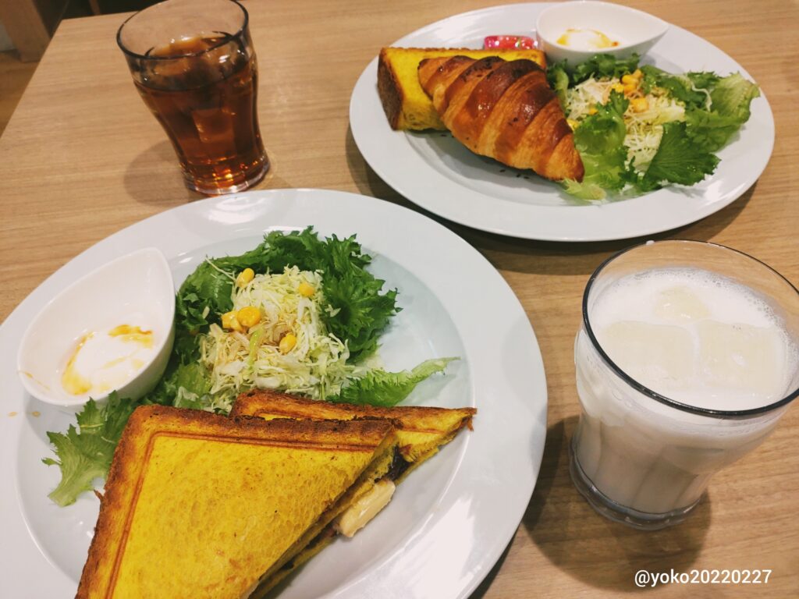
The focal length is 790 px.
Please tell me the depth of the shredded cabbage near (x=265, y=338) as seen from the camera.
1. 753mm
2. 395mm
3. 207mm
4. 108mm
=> 2.
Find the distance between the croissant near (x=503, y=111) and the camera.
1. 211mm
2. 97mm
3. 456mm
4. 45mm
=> 3.
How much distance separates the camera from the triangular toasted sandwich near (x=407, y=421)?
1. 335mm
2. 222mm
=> 1.
